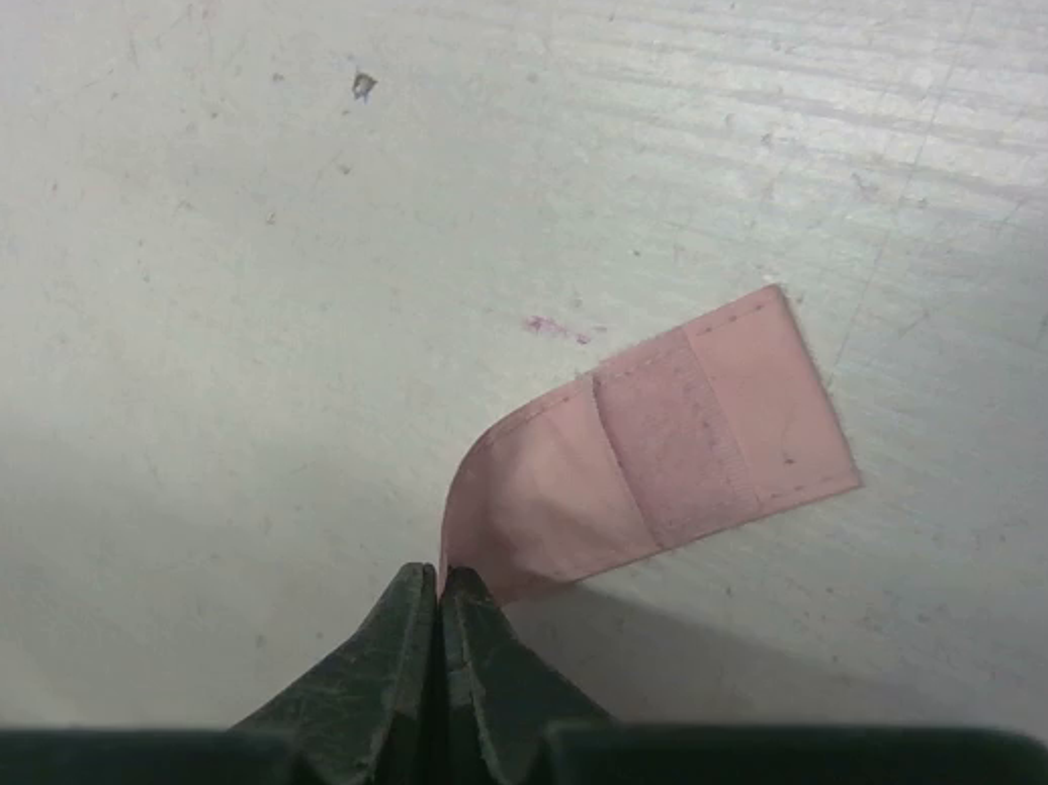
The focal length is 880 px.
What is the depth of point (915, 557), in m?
0.118
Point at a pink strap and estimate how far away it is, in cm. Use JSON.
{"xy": [684, 442], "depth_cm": 13.2}
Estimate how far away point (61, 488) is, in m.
0.225
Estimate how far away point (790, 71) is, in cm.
11.6
